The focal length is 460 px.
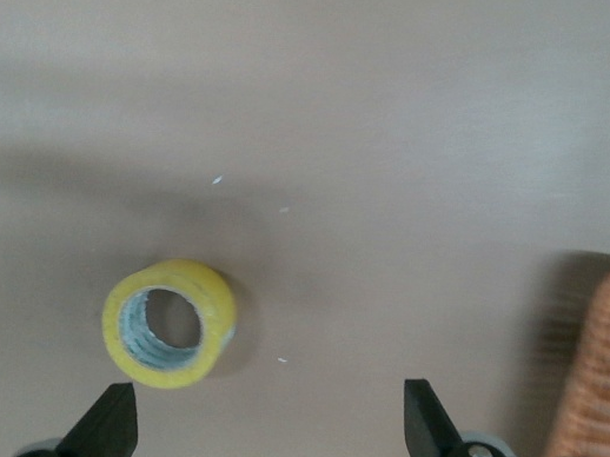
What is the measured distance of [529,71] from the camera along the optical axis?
37.4 cm

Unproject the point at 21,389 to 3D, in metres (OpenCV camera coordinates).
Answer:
(-0.296, 0.168, 0.470)

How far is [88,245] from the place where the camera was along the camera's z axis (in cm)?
44.2

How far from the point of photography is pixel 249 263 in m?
0.426

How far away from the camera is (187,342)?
442mm

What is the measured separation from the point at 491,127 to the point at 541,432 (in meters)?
0.276

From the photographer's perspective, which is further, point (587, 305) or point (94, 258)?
point (94, 258)

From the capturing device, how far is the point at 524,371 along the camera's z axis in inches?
15.99

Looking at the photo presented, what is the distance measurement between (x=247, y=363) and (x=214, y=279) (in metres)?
0.090

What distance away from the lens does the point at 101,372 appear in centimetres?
45.9

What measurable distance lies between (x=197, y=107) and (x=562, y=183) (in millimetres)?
323

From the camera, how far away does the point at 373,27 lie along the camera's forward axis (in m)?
0.383

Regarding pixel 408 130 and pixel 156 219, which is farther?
pixel 156 219

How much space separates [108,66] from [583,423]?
1.748 ft

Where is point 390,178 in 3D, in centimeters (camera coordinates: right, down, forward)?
(7.4, -4.4, 39.9)

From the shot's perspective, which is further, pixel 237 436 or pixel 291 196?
pixel 237 436

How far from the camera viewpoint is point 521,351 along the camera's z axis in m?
0.404

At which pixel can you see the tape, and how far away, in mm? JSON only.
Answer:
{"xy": [170, 323], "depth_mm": 441}
